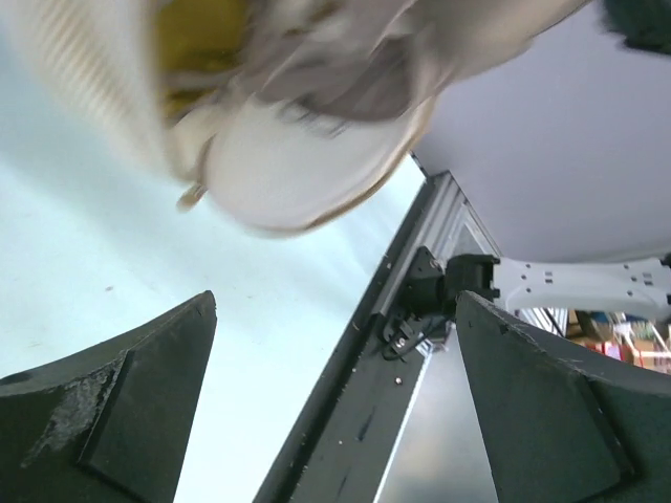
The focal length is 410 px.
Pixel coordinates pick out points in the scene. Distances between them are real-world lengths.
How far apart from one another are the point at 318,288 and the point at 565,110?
0.496m

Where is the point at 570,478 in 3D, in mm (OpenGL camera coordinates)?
(45, -43, -78)

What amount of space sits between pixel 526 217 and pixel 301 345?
570mm

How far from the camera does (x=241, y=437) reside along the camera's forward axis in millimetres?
423

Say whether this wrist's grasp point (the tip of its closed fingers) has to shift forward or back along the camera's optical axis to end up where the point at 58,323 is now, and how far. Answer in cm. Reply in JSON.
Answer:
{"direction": "forward", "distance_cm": 18.5}

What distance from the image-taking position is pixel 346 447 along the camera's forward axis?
0.509 m

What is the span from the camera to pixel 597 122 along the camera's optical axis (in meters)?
0.648

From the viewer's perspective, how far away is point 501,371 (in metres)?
0.108

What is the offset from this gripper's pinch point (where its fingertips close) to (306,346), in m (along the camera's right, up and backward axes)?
(-0.038, -0.095, -0.355)

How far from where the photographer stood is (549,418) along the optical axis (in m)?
0.084

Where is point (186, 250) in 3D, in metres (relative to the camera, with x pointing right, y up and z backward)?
(-0.158, 0.004, -0.423)

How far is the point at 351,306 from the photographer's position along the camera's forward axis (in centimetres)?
57.3

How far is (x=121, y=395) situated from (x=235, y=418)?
1.217ft

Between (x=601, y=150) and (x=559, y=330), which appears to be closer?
(x=601, y=150)

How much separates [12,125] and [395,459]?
571mm

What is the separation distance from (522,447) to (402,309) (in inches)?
21.05

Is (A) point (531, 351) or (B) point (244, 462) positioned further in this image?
(B) point (244, 462)

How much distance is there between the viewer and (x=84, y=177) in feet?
1.215

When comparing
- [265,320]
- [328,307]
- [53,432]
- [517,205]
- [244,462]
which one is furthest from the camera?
[517,205]

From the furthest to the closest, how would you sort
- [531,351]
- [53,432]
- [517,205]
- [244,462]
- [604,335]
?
1. [604,335]
2. [517,205]
3. [244,462]
4. [531,351]
5. [53,432]

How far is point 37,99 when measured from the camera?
35.7 cm

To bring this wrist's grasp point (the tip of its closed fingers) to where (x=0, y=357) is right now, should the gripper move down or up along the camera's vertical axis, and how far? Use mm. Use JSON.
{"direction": "down", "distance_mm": 60}

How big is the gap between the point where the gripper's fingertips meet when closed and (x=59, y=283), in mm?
301

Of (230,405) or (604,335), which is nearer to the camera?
(230,405)

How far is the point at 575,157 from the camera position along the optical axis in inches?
27.62

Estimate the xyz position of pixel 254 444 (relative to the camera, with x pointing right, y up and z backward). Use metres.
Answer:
(-0.090, -0.201, -0.431)

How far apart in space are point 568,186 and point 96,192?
2.440 feet
